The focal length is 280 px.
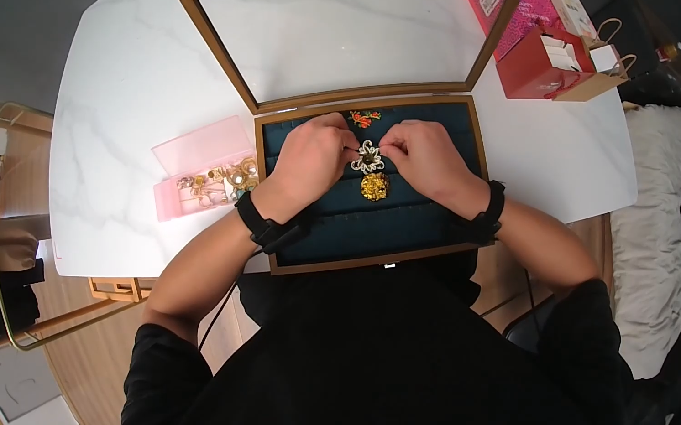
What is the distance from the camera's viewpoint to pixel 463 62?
41.9cm

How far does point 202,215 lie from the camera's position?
1.455 feet

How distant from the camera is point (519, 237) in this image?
286 mm

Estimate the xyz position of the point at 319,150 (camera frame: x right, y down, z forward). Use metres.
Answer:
(-0.024, -0.070, 0.314)

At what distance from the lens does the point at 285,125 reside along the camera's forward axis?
0.415 meters

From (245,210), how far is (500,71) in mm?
492

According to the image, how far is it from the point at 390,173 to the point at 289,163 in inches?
6.44

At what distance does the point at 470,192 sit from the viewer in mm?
307

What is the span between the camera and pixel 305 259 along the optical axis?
411mm

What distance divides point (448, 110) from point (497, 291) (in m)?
1.036

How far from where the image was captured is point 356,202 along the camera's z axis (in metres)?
0.410

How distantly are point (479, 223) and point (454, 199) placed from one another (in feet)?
0.265

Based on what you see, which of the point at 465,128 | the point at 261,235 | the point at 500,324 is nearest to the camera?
the point at 261,235

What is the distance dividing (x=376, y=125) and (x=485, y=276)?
100.7 centimetres

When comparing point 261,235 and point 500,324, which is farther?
point 500,324

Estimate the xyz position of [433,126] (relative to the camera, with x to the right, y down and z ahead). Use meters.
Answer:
(0.116, -0.105, 0.322)

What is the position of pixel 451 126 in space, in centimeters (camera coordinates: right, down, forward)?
(17.6, -13.6, 40.5)

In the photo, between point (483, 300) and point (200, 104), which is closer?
point (200, 104)

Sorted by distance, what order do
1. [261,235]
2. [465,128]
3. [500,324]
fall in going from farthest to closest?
[500,324] → [465,128] → [261,235]

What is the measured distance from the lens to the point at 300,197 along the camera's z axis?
32.1 cm

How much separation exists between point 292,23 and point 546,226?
0.511 meters

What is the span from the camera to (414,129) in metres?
0.323
